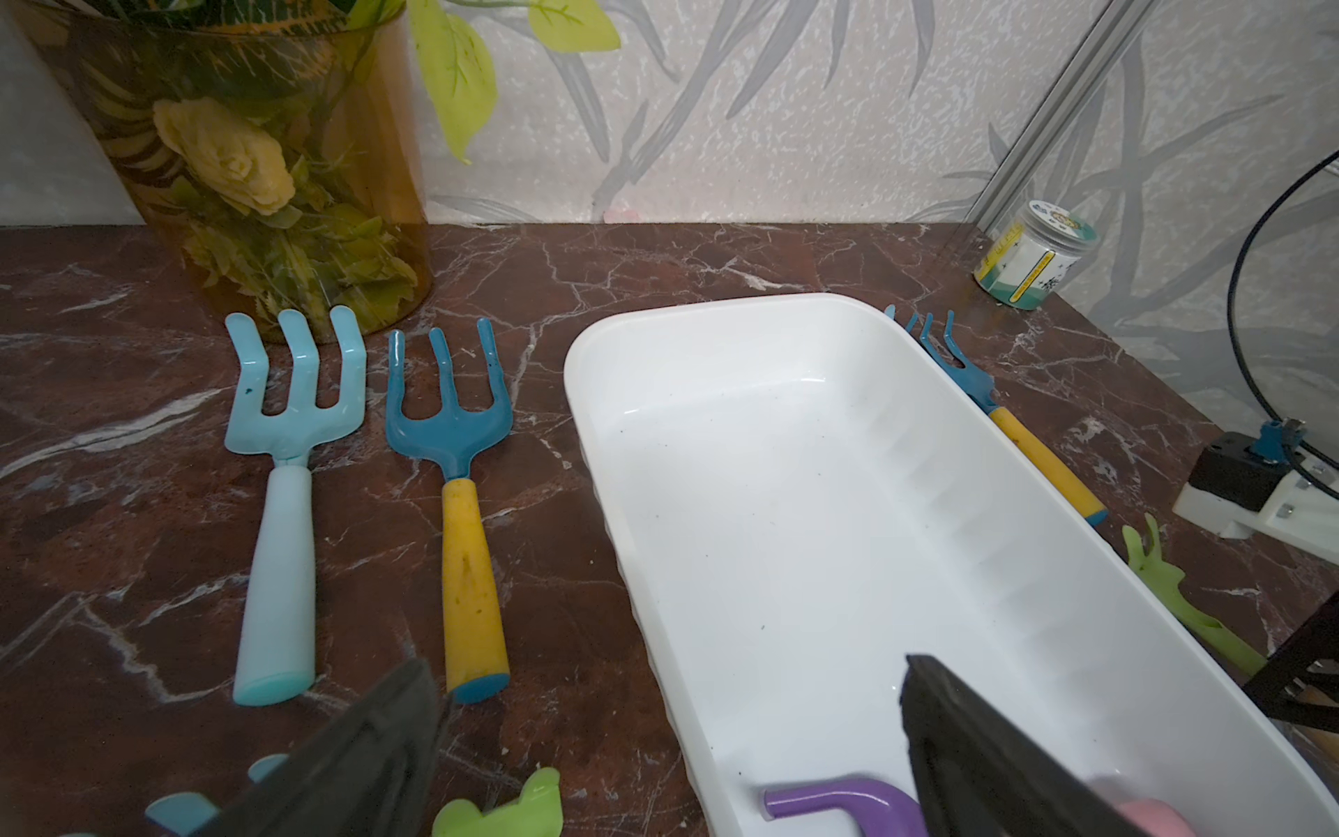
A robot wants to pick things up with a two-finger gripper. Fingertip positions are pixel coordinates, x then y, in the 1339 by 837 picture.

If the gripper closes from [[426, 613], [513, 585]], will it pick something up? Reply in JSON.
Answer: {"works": true}

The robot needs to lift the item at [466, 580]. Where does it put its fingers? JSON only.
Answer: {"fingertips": [[419, 598], [515, 569]]}

